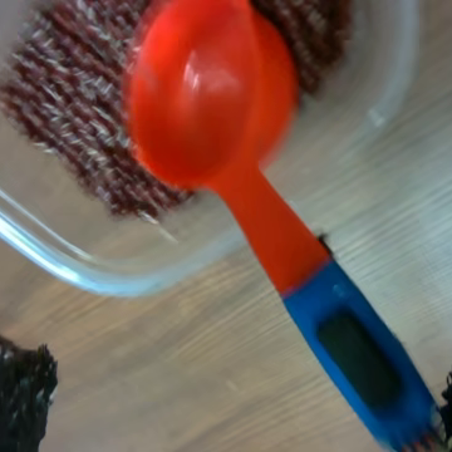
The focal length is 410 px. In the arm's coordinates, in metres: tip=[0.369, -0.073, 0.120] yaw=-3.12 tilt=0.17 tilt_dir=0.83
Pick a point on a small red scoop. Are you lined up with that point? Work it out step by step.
Small red scoop: at (212, 82)
Going straight down, the gripper lands at: (270, 271)
Error right in the image ≈ -0.023 m
Error up in the image ≈ 0.050 m
Image right, in the arm's axes = (cos(yaw), sin(yaw)) = (cos(-3.12), sin(-3.12)) = (-1.000, -0.022)
Image up, in the arm's axes = (-sin(yaw), cos(yaw)) = (0.022, -1.000)
Move = error right × image right + error up × image up = -0.023 × (-1.000, -0.022) + 0.050 × (0.022, -1.000) = (0.024, -0.049) m
Target = tip + move = (0.369, -0.073) + (0.024, -0.049) = (0.393, -0.122) m
Length of the move = √(0.024² + (-0.049)²) = 0.055 m
Lined up (within 0.02 m)? 0.055 ≥ 0.02, so no
